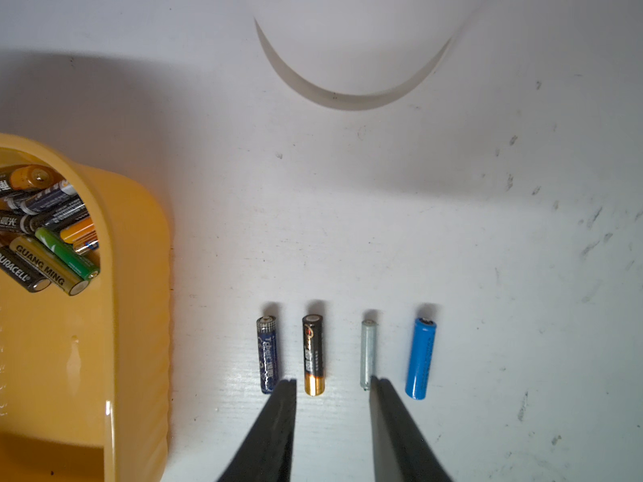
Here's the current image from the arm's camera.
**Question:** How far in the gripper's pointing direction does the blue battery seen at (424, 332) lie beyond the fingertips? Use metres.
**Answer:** That'd be 0.071 metres.

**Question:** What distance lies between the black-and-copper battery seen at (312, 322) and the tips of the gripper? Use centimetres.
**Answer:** Estimated at 8.4 centimetres.

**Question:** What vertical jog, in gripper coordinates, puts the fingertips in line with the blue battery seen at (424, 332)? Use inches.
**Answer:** For the arm to point straight at the blue battery seen at (424, 332), its up/down shift in the gripper's own frame is 1.6 inches down.

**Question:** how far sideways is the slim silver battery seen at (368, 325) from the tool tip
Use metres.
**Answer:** 0.026 metres to the right, more or less.

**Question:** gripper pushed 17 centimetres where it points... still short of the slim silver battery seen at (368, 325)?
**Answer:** nope

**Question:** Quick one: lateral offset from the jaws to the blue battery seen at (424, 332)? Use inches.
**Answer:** Just about 2.4 inches to the right.

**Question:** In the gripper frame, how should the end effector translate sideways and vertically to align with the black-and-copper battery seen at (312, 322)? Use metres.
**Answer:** Shift 0.012 metres to the left and 0.038 metres down.

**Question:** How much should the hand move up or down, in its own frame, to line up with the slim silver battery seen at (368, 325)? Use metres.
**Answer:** The up/down move of the end effector in its own frame that lines it up with the slim silver battery seen at (368, 325) is 0.042 metres down.

